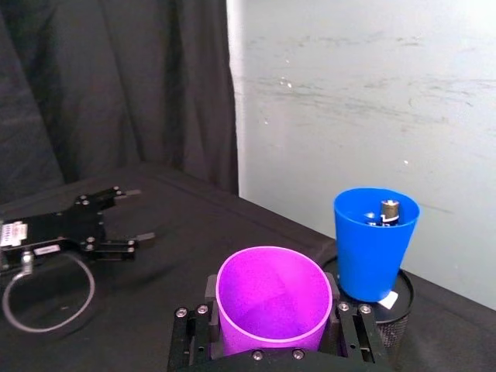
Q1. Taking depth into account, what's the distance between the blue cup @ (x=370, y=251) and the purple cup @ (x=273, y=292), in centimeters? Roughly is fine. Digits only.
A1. 9

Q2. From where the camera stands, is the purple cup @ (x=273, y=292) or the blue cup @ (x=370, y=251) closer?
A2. purple cup

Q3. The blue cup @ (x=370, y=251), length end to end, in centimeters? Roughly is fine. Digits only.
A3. 9

